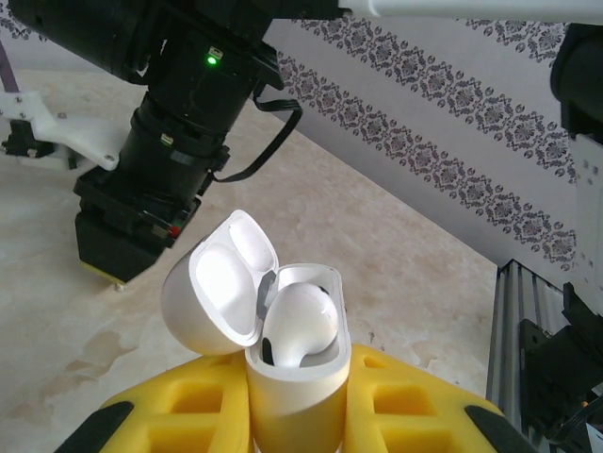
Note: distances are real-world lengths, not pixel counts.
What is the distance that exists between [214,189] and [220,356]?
1.350 ft

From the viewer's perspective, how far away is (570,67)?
0.26 m

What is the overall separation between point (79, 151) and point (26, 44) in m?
0.40

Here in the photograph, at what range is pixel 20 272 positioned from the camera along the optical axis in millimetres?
273

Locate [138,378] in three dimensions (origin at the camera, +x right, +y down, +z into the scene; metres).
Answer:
(-0.106, 0.101, 0.249)

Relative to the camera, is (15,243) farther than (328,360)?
Yes

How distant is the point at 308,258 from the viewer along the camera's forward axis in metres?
0.44

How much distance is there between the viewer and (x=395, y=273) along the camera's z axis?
0.50 meters

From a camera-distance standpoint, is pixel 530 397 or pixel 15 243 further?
pixel 530 397

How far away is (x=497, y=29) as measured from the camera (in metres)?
0.62

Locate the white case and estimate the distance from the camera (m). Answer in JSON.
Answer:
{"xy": [293, 400], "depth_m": 0.068}

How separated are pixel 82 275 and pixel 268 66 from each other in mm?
218

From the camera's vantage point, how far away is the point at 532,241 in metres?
0.69

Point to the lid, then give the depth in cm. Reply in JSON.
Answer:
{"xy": [218, 299], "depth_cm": 7.4}

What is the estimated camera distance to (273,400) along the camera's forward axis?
0.225 ft

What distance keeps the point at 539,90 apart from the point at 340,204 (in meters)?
0.39

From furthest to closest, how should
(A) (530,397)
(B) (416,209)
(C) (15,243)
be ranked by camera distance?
1. (B) (416,209)
2. (A) (530,397)
3. (C) (15,243)

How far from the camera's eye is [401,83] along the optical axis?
72.1 cm

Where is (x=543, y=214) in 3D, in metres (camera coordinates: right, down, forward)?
(0.452, -0.027, 0.669)
